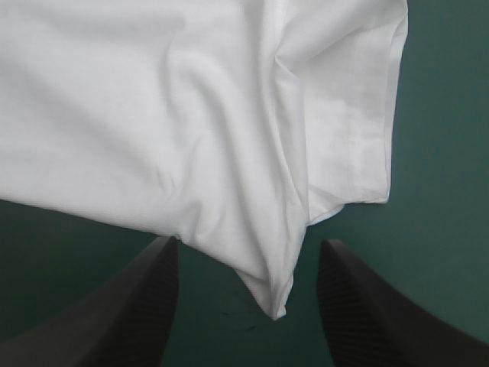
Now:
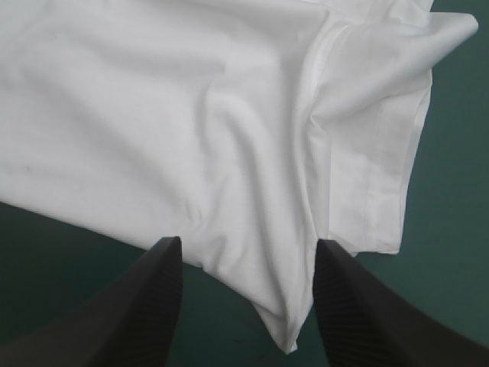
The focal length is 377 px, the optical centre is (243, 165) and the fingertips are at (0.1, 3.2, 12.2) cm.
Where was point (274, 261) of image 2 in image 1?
[253, 221]
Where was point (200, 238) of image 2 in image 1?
[174, 207]
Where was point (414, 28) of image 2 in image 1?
out of view
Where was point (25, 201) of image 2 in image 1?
out of view
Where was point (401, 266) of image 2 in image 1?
[391, 214]
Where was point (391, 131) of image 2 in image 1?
[367, 68]
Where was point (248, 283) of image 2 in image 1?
[228, 248]
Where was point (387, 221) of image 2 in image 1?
[372, 168]
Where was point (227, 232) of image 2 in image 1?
[202, 198]
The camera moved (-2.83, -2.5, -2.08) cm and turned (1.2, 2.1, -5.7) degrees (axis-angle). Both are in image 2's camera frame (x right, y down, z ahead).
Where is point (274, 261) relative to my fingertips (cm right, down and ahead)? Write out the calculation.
In image 1: (253, 221)
Lens distortion: small
Without the rotation = (253, 221) rotated by (-1.2, -2.1, 5.7) degrees = (233, 229)
Parallax in x = 233 − 274 = -41 px
Pixels from centre = 233 − 243 = -10 px
Depth = (focal length × move right − pixels from centre × move ahead) ÷ parallax = (377 × (-2.83) − (-10) × (-2.08)) ÷ (-41) = (-1066.91 − 20.8) ÷ (-41) = -1087.71 ÷ (-41) = 26.5 cm
Right of the camera = (x − centre x) × depth ÷ focal length = (274 − 243) × 26.5 ÷ 377 = 2.2 cm
Down from the camera = (y − centre y) × depth ÷ focal length = (261 − 165) × 26.5 ÷ 377 = 6.7 cm
Offset = (right, down, depth) − fingertips = (2.2, 6.7, 26.5) − (0.1, 3.2, 12.2) = (2.1, 3.5, 14.3) cm
Between the fingers? no
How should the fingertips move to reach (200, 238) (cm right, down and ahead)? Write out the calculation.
In image 1: (174, 207)
Lens distortion: small
Without the rotation = (174, 207) rotated by (-1.2, -2.1, 5.7) degrees = (155, 208)
Parallax in x = 155 − 200 = -45 px
Pixels from centre = 155 − 243 = -88 px
Depth = (focal length × move right − pixels from centre × move ahead) ÷ parallax = (377 × (-2.83) − (-88) × (-2.08)) ÷ (-45) = (-1066.91 − 183.04) ÷ (-45) = -1249.95 ÷ (-45) = 27.8 cm
Right of the camera = (x − centre x) × depth ÷ focal length = (200 − 243) × 27.8 ÷ 377 = -3.2 cm
Down from the camera = (y − centre y) × depth ÷ focal length = (238 − 165) × 27.8 ÷ 377 = 5.4 cm
Offset = (right, down, depth) − fingertips = (-3.2, 5.4, 27.8) − (0.1, 3.2, 12.2) = (-3.3, 2.2, 15.6) cm
Between the fingers? no
